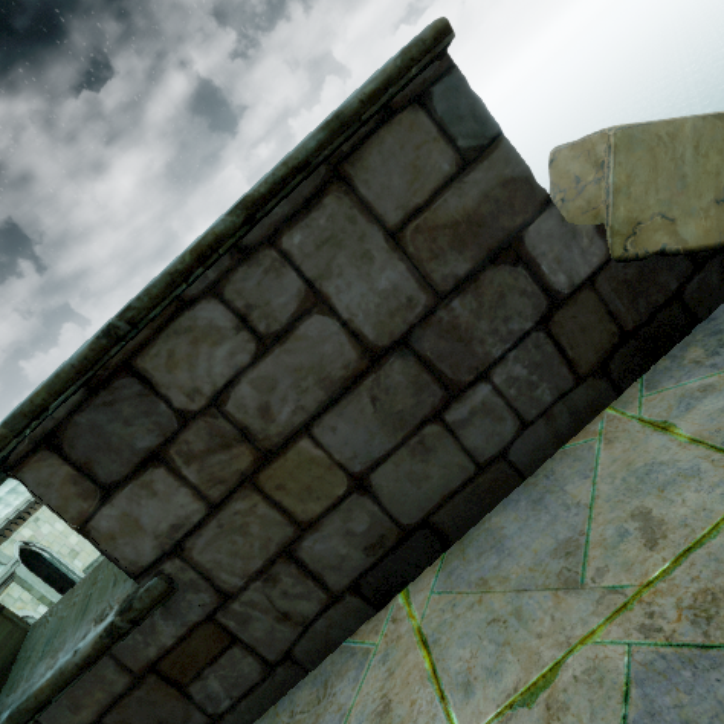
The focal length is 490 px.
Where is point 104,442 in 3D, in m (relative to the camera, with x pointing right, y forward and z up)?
(-0.98, 1.82, -0.31)

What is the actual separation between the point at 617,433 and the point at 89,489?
6.88 ft

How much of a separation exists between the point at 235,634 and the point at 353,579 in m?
0.55

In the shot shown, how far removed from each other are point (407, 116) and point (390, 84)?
0.12 meters

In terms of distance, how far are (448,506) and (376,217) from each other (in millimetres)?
1234

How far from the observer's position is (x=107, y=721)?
6.47 feet

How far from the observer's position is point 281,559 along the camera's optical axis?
202cm

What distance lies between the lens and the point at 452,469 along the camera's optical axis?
2.08m

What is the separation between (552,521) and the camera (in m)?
1.85

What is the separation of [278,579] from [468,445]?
983 mm

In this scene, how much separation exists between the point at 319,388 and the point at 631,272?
1.38 meters

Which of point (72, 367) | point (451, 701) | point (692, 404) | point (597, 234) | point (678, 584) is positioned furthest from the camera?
point (597, 234)

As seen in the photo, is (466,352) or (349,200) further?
(466,352)

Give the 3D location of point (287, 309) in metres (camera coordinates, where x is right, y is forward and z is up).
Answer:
(-0.29, 1.87, 0.20)

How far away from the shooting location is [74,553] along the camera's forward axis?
2347 cm

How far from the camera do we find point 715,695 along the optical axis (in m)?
1.11

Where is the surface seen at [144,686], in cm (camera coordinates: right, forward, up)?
(-93, 198, -138)

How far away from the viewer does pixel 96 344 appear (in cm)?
173

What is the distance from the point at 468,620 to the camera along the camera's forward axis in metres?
1.75

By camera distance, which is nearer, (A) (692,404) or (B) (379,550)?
(A) (692,404)

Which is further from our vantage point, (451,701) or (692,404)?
(692,404)

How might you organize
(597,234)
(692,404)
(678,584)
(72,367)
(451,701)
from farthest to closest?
1. (597,234)
2. (692,404)
3. (72,367)
4. (451,701)
5. (678,584)

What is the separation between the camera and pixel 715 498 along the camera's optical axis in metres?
1.49
